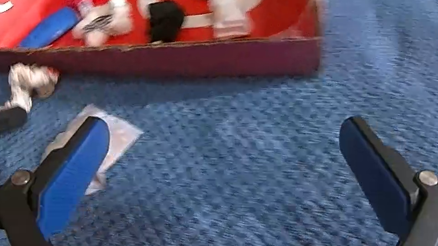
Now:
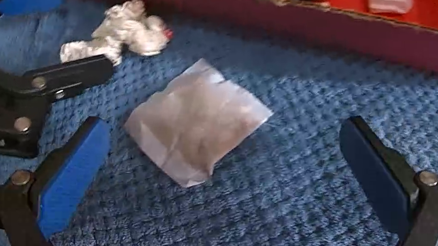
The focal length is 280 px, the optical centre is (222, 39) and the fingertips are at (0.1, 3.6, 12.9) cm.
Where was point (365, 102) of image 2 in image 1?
[213, 110]
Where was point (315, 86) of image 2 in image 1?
[173, 106]
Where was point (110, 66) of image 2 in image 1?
[24, 118]
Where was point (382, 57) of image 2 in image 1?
[230, 73]
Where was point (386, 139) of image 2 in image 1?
[234, 134]
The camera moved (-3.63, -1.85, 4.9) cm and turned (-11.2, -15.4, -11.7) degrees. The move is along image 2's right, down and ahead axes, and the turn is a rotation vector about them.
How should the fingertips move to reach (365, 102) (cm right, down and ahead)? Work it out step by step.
In image 1: (213, 110)
Lens distortion: too large to triangulate
Depth ≈ 12.7 cm
Right of the camera ≈ 7.3 cm
Down from the camera ≈ 3.2 cm
From the fingertips = (right, down, depth) - fingertips = (7.3, 3.2, 12.7) - (0.1, 3.6, 12.9) = (7.2, -0.4, -0.2) cm
Between the fingers? no
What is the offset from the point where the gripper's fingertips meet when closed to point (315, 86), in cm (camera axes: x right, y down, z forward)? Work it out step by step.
In image 1: (173, 106)
Lens distortion: too large to triangulate
Depth ≈ 13.9 cm
Right of the camera ≈ 4.8 cm
Down from the camera ≈ 2.4 cm
From the fingertips = (right, down, depth) - fingertips = (4.8, 2.4, 13.9) - (0.1, 3.6, 12.9) = (4.7, -1.2, 1.0) cm
Between the fingers? maybe
